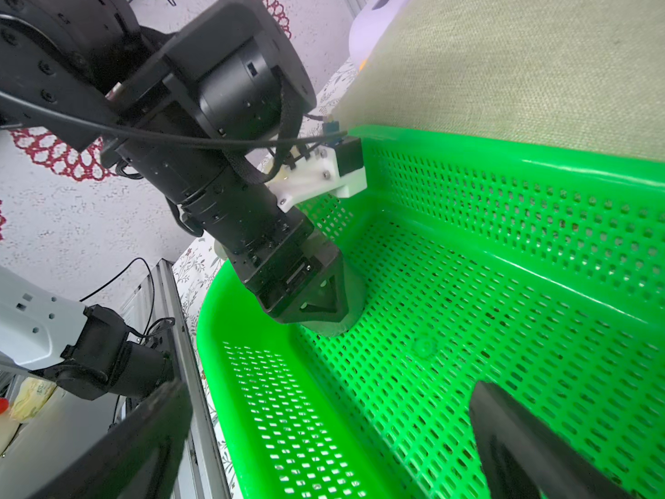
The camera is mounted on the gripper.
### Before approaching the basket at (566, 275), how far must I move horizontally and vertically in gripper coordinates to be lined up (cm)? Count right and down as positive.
(+17.1, +3.9)

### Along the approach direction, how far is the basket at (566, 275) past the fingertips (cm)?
12.3

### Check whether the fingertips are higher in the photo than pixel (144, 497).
yes

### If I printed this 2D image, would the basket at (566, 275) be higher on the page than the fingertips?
yes

